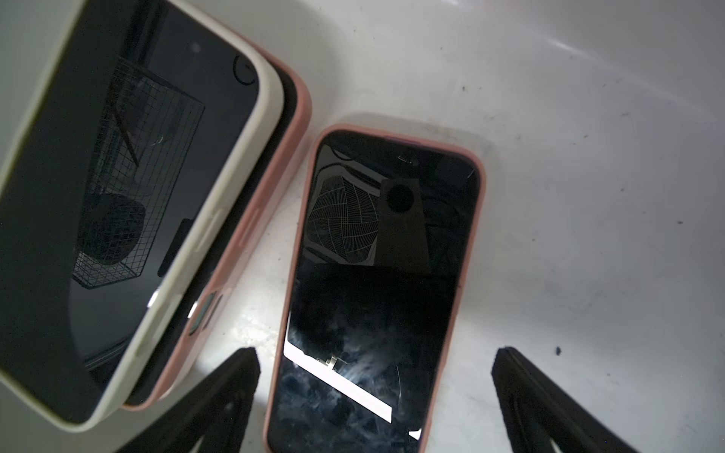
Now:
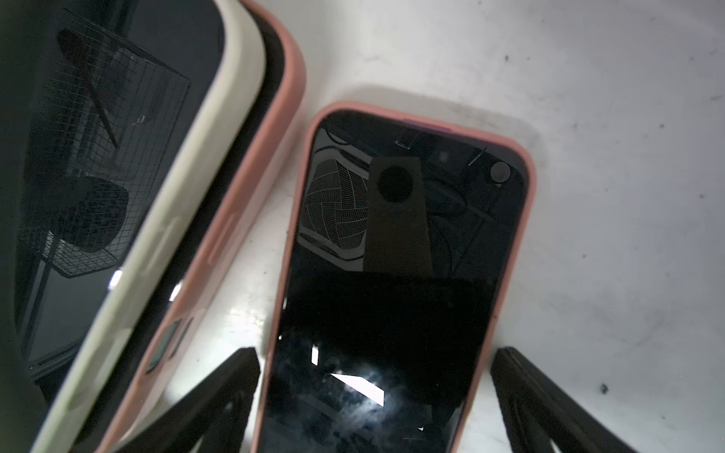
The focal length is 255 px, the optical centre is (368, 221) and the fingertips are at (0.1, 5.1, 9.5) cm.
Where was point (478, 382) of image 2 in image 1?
[452, 344]
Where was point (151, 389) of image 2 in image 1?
[191, 351]
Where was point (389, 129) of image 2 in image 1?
[374, 143]
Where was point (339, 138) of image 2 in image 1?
[343, 154]
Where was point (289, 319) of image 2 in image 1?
[298, 300]
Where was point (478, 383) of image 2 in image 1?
[452, 345]
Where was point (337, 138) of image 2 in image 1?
[341, 155]
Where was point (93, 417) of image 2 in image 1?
[152, 363]
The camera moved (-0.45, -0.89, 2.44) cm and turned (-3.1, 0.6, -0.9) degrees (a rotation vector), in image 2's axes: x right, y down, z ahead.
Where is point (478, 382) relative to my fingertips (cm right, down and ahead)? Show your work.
Match in image 1: (452, 344)
Lens distortion: small
Without the rotation = (452, 344) rotated by (3.1, -0.6, 0.9) degrees = (445, 328)
Parallax in y = 328 - 382 = -54 px
Pixels from centre = 328 - 221 = 107 px
Depth = (focal length * move down - pixels from centre * move ahead) / parallax = (255 * (-0.89) - 107 * 2.44) / (-54) = (-226.95 - 261.08) / (-54) = -488.03 / (-54) = 9.0 cm
Right of the camera: about 3.9 cm
Down from the camera: about 5.3 cm
Offset = (right, down, depth) - fingertips = (3.9, 5.3, 9.0) - (0.1, 5.1, 9.5) = (3.8, 0.2, -0.5) cm
If I closed now, would that point be between the fingertips? maybe
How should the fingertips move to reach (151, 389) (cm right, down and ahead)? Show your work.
Match in image 1: (191, 351)
Lens distortion: small
Without the rotation = (191, 351) rotated by (3.1, -0.6, 0.9) degrees = (190, 332)
Parallax in y = 332 - 389 = -57 px
Pixels from centre = 332 - 221 = 111 px
Depth = (focal length * move down - pixels from centre * move ahead) / parallax = (255 * (-0.89) - 111 * 2.44) / (-57) = (-226.95 - 270.84) / (-57) = -497.79 / (-57) = 8.7 cm
Right of the camera: about -7.5 cm
Down from the camera: about 5.4 cm
Offset = (right, down, depth) - fingertips = (-7.5, 5.4, 8.7) - (0.1, 5.1, 9.5) = (-7.6, 0.3, -0.8) cm
If I closed now, would that point be between the fingertips? no
